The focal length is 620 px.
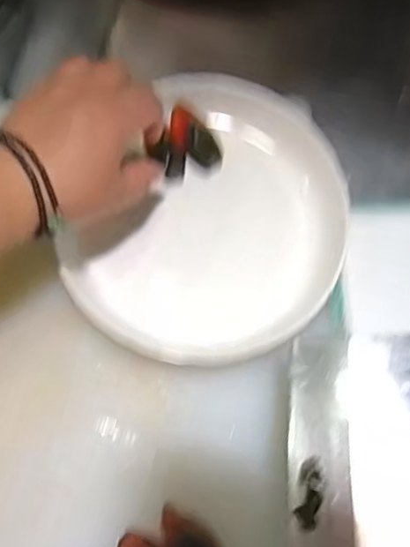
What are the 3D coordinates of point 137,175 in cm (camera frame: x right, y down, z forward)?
(-4.2, -6.0, 38.7)

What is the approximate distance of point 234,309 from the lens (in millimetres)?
419

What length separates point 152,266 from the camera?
43.6cm

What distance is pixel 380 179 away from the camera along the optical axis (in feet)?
1.677

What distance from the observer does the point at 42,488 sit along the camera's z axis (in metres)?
0.404

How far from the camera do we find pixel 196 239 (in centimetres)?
44.8

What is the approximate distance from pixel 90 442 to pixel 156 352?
79mm

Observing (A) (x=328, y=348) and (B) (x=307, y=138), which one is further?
(B) (x=307, y=138)

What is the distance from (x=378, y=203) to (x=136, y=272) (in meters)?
0.210

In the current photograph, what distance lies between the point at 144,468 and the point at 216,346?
9.6 centimetres

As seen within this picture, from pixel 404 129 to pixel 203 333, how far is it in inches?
10.05

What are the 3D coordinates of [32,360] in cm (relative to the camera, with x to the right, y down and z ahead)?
(-11.9, 6.1, 42.3)

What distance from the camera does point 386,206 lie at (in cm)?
50.6

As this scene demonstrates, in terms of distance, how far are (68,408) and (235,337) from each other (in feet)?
0.408

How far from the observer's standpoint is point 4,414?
0.414 m

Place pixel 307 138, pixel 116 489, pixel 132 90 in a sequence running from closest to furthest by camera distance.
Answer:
1. pixel 132 90
2. pixel 116 489
3. pixel 307 138

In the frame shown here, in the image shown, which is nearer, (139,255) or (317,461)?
(317,461)

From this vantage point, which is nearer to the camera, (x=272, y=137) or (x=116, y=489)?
(x=116, y=489)

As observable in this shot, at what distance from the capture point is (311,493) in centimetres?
31.9

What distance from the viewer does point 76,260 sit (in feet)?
1.387

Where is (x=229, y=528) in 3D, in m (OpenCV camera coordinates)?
(0.016, 0.168, 0.404)

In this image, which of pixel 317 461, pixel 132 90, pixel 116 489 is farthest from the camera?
pixel 116 489

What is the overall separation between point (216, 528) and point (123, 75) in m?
0.292
